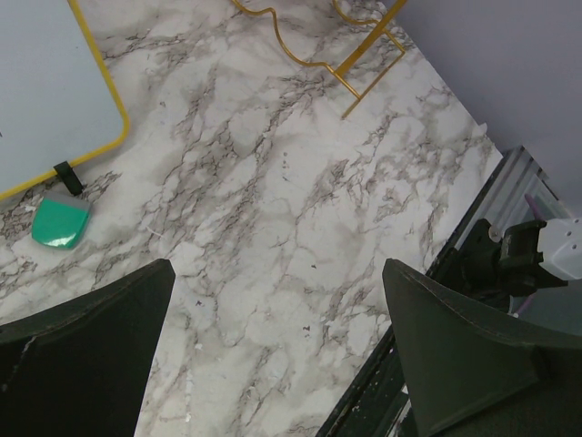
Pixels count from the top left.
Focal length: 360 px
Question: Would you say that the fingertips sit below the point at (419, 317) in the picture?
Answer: Nope.

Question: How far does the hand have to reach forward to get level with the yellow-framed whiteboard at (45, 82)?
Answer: I'd say 8.1in.

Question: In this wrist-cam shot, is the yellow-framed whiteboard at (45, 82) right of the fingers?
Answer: nope

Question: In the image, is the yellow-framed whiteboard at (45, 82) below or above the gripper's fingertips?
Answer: The yellow-framed whiteboard at (45, 82) appears above the gripper's fingertips in the image.

